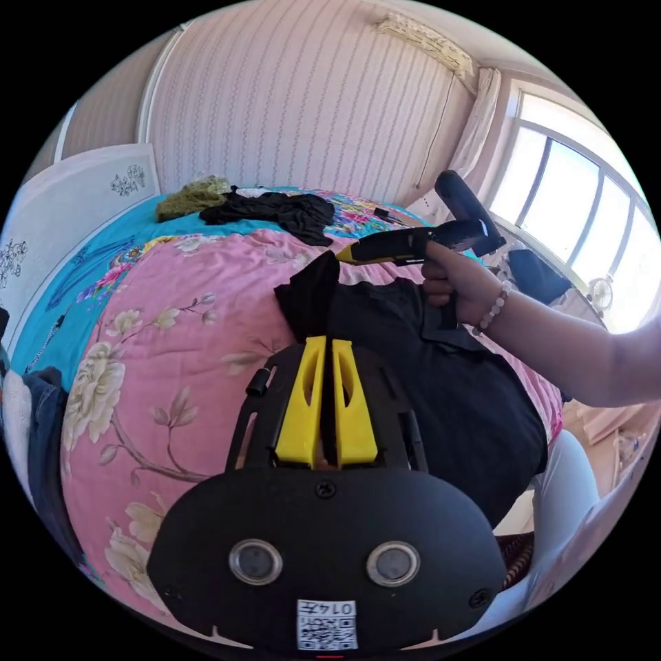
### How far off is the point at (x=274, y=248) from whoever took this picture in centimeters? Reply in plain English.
Measured from the camera, the point at (x=274, y=248) is 42.7 cm away.

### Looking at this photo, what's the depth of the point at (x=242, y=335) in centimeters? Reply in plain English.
The point at (x=242, y=335) is at a depth of 24.9 cm.

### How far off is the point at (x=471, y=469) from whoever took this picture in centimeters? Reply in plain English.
The point at (x=471, y=469) has a depth from the camera of 18.4 cm.

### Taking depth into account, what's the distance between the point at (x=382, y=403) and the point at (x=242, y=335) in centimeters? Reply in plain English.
The point at (x=242, y=335) lies at a distance from the point at (x=382, y=403) of about 22.6 cm.

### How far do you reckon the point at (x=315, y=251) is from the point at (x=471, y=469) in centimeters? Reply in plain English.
Measured in 3D, the distance from the point at (x=315, y=251) to the point at (x=471, y=469) is 53.5 cm.

